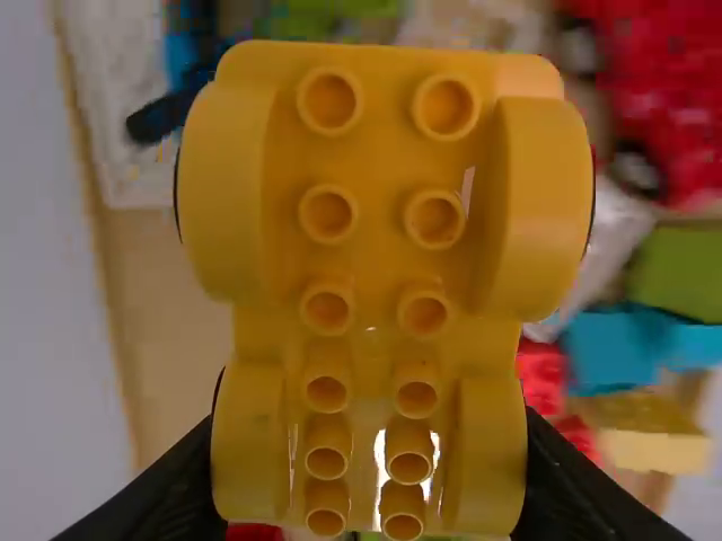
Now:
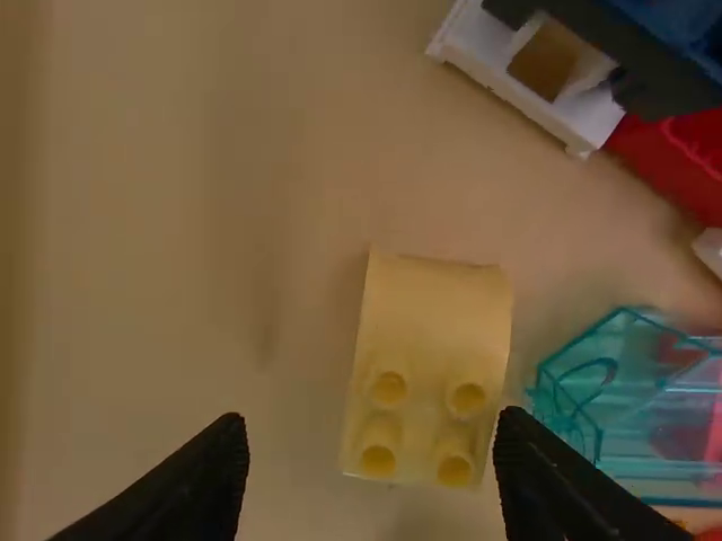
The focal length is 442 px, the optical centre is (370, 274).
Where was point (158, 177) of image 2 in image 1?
[186, 307]
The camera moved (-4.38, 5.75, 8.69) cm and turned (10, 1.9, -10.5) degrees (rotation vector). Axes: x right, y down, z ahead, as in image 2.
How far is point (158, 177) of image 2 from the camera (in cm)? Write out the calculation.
Match in image 1: (186, 307)
Lens distortion: small
Corrected for the turn = (186, 307) rotated by (-10, -1.9, 10.5) degrees = (154, 350)
Parallax in y = 350 - 177 = 173 px
Pixels from centre = 350 - 274 = 76 px
Depth = (focal length · move down - pixels from centre · move ahead) / parallax = (442 · 5.75 - 76 · 8.69) / 173 = (2541.5 - 660.44) / 173 = 1881.06 / 173 = 10.9 cm
